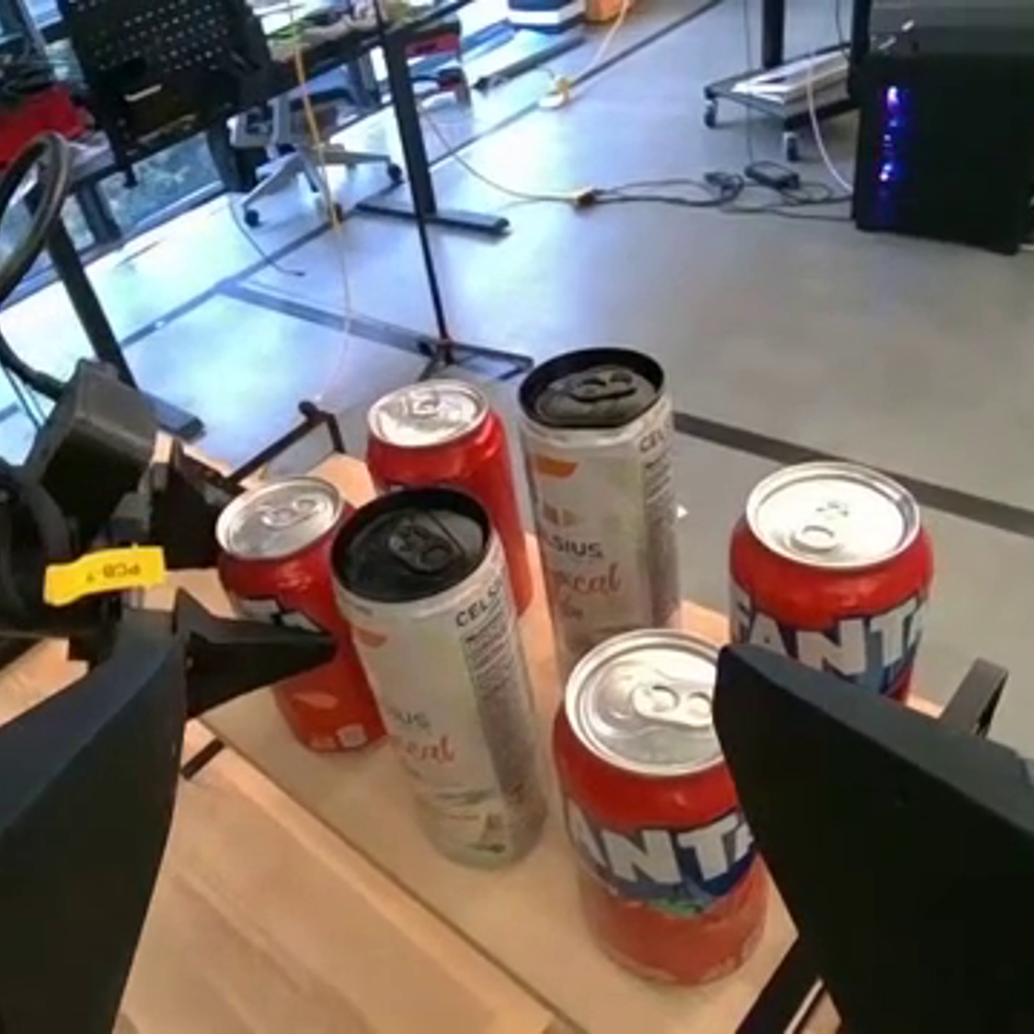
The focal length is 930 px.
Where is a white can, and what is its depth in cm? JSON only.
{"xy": [420, 573], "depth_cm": 29.2}
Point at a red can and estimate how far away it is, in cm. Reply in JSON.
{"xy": [831, 541], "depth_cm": 30.6}
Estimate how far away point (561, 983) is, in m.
0.34
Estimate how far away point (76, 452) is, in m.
0.34
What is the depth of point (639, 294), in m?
2.78
